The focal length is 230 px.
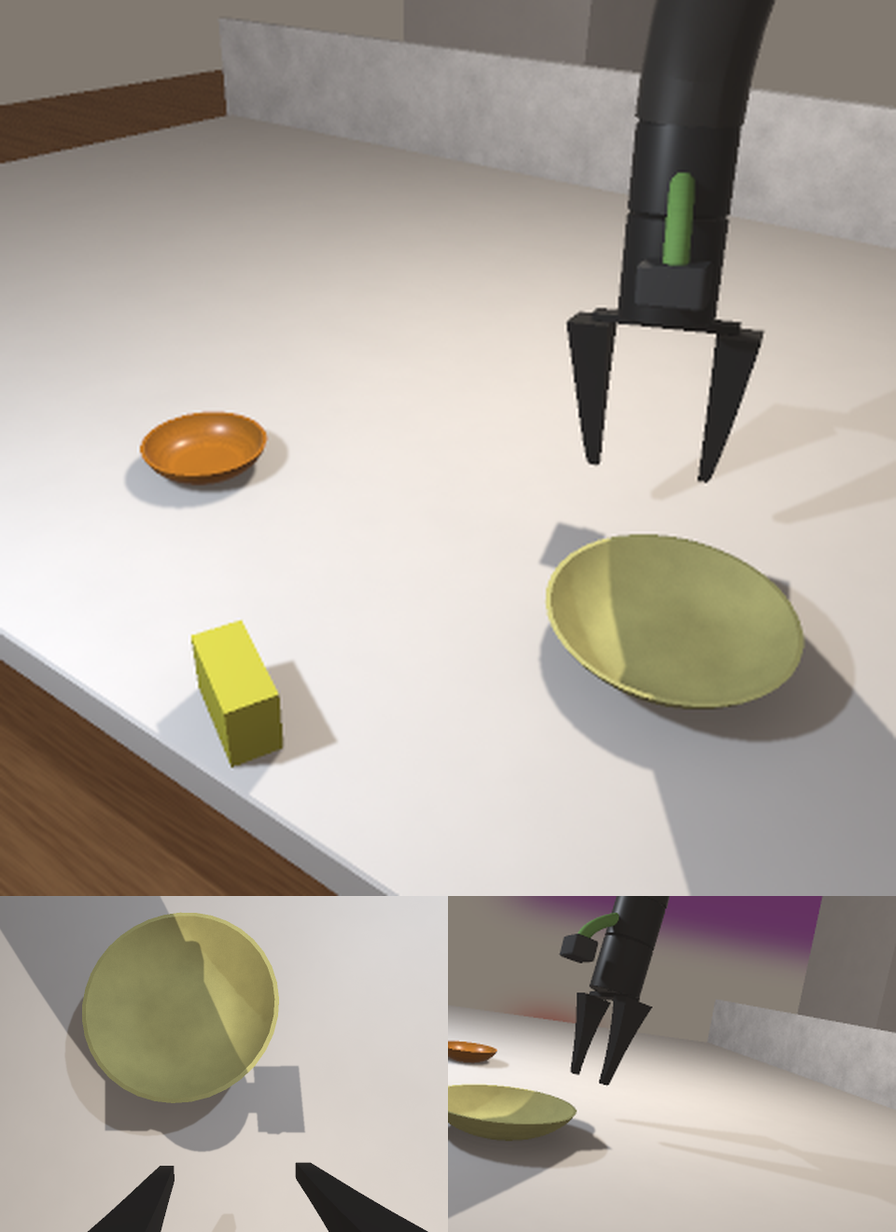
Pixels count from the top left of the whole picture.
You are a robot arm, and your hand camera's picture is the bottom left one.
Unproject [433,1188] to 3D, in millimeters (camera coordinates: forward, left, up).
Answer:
(167, -143, -85)

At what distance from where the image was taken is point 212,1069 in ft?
0.56

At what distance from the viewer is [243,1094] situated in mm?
179

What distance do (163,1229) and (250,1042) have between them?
0.504 ft

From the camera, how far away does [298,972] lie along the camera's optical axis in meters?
0.19

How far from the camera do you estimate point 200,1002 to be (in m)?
0.19

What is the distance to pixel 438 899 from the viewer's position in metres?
0.20

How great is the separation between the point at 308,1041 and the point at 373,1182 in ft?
0.36

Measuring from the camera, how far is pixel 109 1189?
17.0 cm

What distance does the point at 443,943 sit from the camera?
19.3cm

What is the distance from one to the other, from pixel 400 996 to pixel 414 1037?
0.111 ft

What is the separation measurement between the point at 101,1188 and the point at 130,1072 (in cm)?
9.5

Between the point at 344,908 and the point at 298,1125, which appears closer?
the point at 298,1125

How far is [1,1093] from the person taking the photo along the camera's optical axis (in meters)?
0.18

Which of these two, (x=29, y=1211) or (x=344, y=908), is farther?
(x=344, y=908)

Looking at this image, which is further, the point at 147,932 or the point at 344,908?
the point at 344,908

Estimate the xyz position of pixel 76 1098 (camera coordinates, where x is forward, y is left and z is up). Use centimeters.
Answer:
(18.1, 12.4, -2.9)

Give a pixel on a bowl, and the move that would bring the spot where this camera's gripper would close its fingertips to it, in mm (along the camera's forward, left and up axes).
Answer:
(180, 1007), offset (62, 42, 106)
